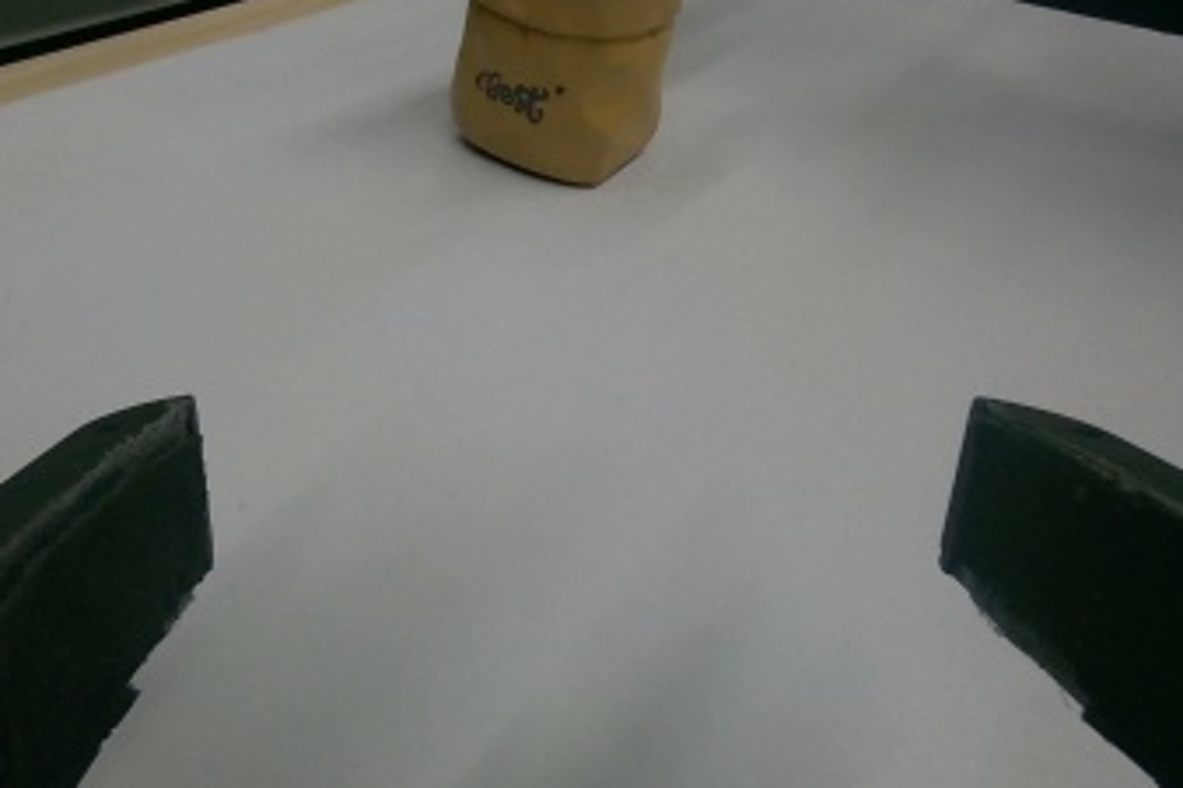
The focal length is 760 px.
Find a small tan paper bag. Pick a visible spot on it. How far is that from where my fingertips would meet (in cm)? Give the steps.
Where the fingertips would meet: at (572, 425), depth ≈ 11.4 cm
Small tan paper bag: at (568, 103), depth ≈ 27.5 cm
Ahead = object depth - fingertip depth = 27.5 - 11.4 = 16.1 cm
Right of the fingertips ≈ 1.3 cm
Down from the fingertips ≈ -10.6 cm
Straight-line distance = √(ahead² + right² + down²) = √(16.1² + 1.3² + (-10.6)²) = 19.3 cm
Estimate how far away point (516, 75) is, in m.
0.278
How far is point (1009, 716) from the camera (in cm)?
15.6
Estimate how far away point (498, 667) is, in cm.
15.8
